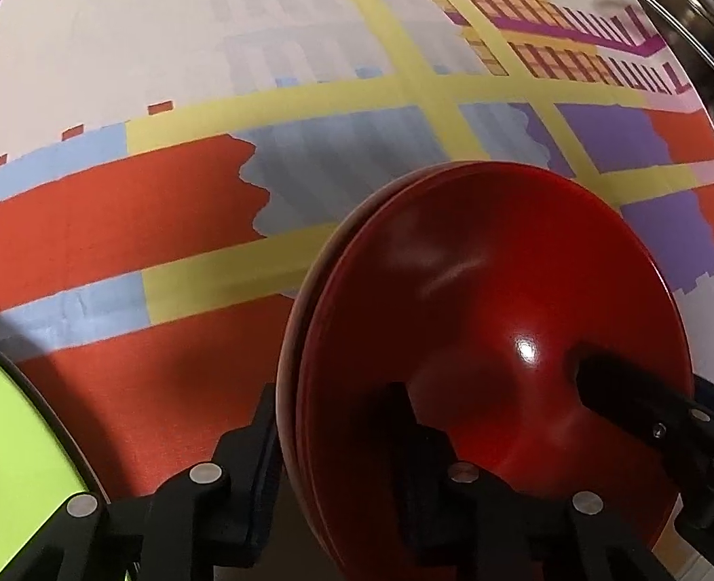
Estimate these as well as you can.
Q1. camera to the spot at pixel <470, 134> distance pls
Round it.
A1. Measured from the camera, the spot at pixel <470, 134> is 21 cm away.

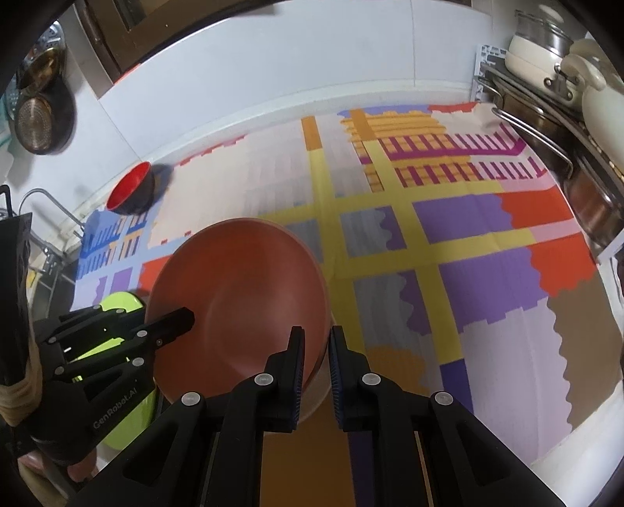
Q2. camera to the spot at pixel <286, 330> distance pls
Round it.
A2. Measured from the camera, the spot at pixel <286, 330> is 16 cm away.

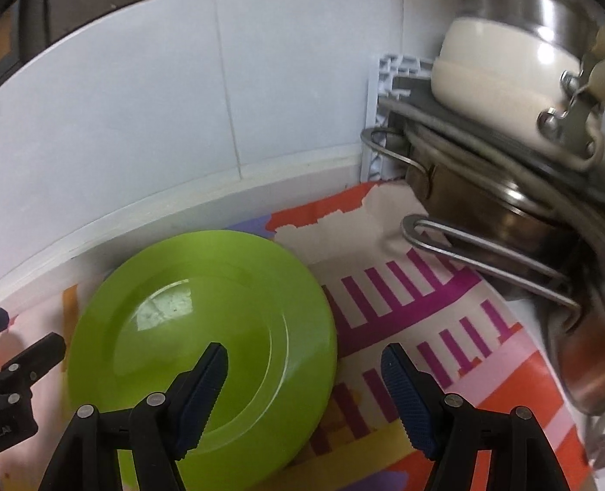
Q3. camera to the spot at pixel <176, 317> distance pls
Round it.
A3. Measured from the camera, the spot at pixel <176, 317> is 19 cm away.

